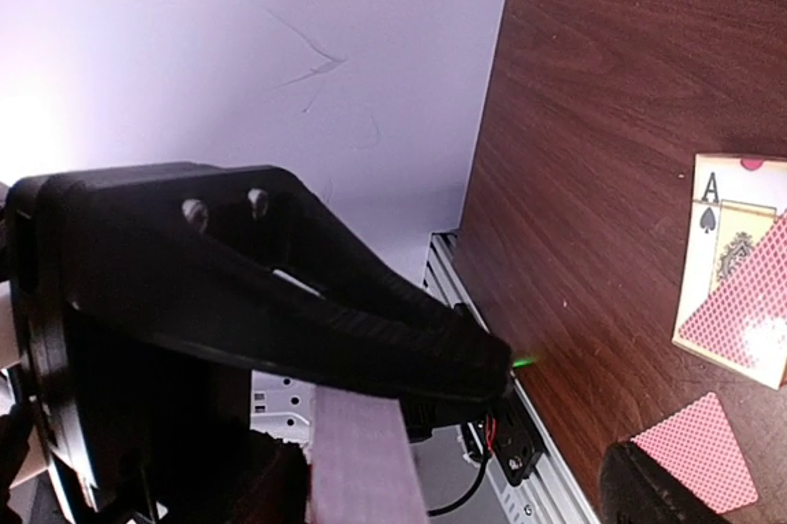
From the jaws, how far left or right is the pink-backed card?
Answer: 0.4 inches left
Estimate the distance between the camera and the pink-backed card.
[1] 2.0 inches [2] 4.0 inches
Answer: 1
